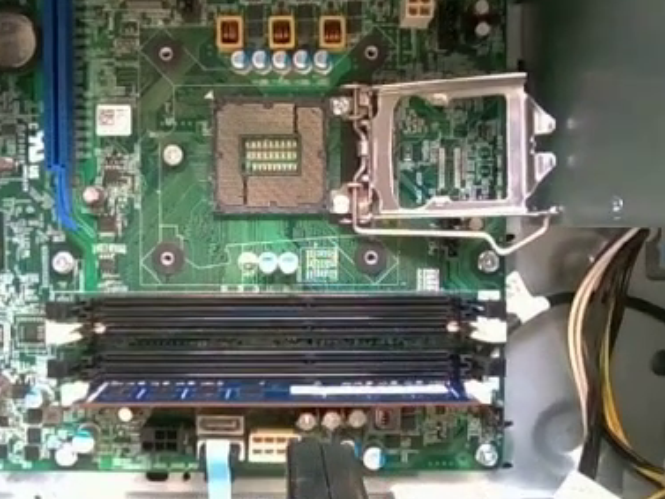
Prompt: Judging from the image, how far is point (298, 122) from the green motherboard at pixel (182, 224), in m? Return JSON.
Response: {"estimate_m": 0.057}

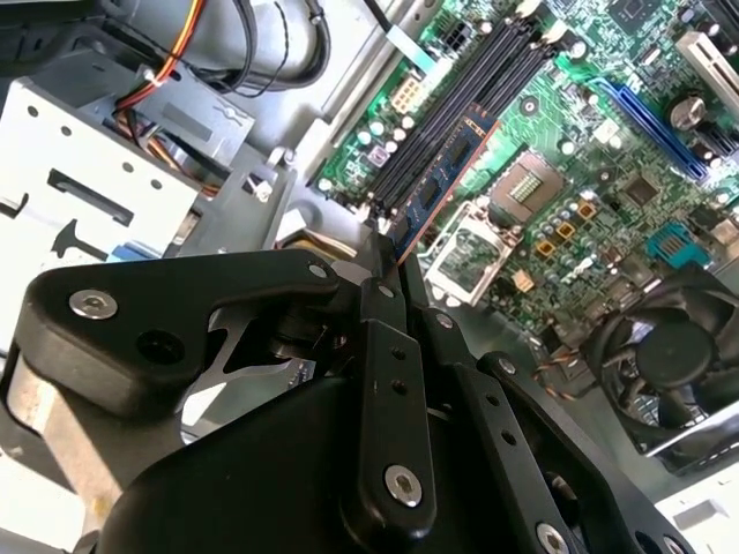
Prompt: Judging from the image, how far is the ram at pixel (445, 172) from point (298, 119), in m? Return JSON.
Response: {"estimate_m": 0.188}

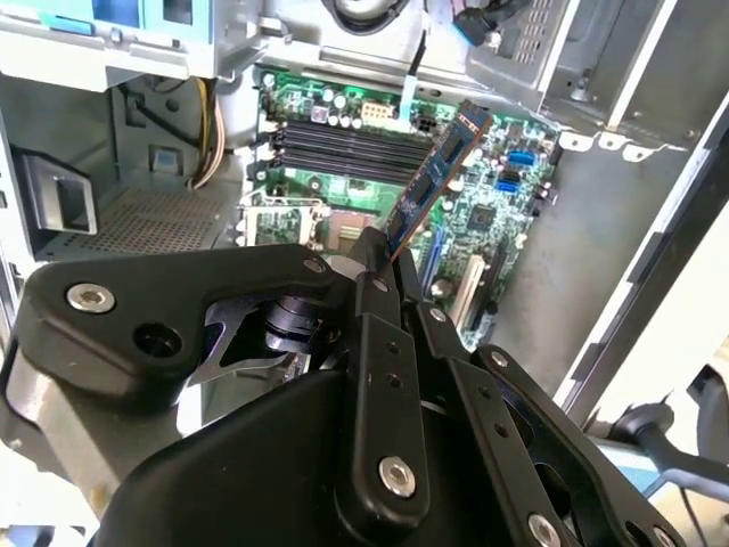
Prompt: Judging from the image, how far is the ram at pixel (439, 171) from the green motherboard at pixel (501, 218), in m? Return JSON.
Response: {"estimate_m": 0.281}

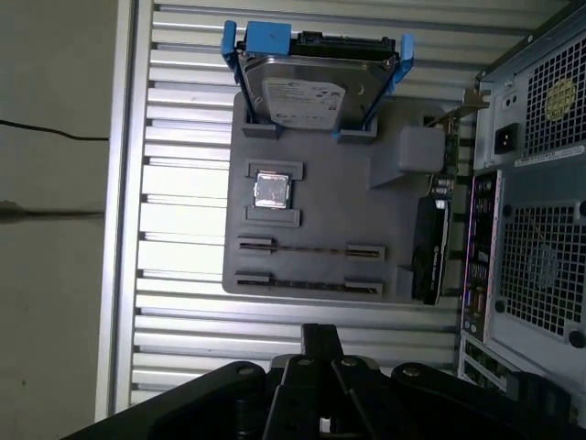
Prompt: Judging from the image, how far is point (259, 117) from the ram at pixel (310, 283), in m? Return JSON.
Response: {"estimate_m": 0.170}

